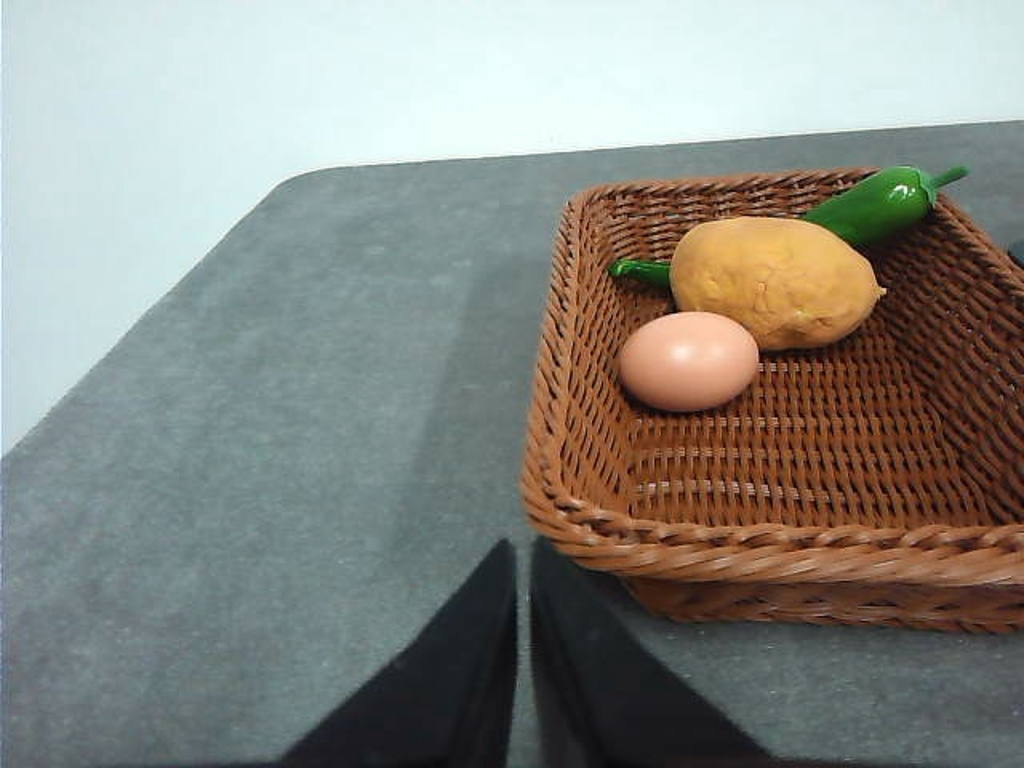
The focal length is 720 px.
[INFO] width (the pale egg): 60 mm
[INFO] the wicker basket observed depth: 210 mm
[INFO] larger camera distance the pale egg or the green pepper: the green pepper
